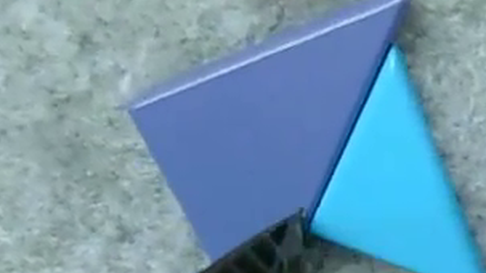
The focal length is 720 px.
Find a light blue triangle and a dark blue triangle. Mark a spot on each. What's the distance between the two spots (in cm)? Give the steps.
Light blue triangle: at (387, 206), depth ≈ 11.8 cm
Dark blue triangle: at (244, 137), depth ≈ 11.4 cm
Offset across the image ≈ 2.5 cm
Depth offset = 11.8 − 11.4 = 0.4 cm
Total distance = √(offset across the image² + depth offset²) = √(2.5² + 0.4²) = 2.5 cm
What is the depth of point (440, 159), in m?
0.12
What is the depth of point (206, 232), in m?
0.12
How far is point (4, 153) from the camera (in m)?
0.13
